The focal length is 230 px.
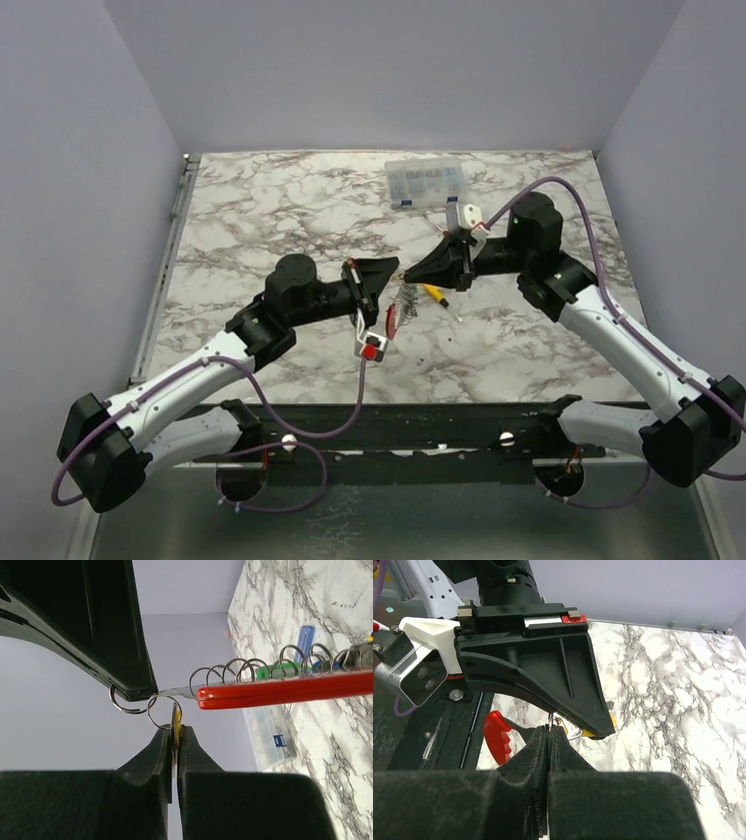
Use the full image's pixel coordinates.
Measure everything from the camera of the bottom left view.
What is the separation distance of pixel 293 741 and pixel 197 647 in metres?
0.479

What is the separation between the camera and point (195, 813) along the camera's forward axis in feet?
0.101

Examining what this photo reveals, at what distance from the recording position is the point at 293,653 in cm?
47.2

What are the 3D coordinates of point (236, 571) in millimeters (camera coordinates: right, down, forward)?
(155, -426, 734)

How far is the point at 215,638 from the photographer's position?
2.811ft

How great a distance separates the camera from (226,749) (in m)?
0.706

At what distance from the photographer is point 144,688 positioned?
11.0cm

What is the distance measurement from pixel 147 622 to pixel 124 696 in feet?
2.620

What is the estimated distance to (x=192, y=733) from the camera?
128mm

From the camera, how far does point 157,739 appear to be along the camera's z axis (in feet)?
0.381

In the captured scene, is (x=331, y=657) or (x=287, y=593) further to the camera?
(x=287, y=593)

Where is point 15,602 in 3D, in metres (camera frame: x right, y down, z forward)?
(-0.082, -0.048, 0.107)

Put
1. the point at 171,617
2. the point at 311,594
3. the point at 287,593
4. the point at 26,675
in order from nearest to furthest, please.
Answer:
the point at 311,594, the point at 287,593, the point at 26,675, the point at 171,617

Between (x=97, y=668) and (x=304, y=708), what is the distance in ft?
1.453

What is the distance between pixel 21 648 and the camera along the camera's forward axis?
2.499ft

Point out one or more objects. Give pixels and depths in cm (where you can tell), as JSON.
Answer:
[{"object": "red strap", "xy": [280, 691]}, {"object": "wire coil", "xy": [250, 669]}, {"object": "yellow key", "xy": [174, 718], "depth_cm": 12.3}, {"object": "keyring", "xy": [125, 700]}]

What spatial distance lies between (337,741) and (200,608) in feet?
2.236

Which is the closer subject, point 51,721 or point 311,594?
point 311,594
